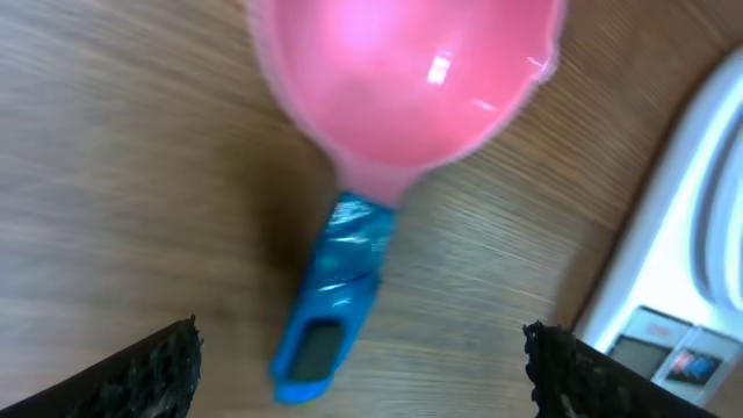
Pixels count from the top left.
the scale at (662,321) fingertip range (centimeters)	17.9
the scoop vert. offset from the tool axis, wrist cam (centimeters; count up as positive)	5.8
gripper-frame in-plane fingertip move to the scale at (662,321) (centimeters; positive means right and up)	(14.9, -6.3)
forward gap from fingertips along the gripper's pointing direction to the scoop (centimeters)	5.0
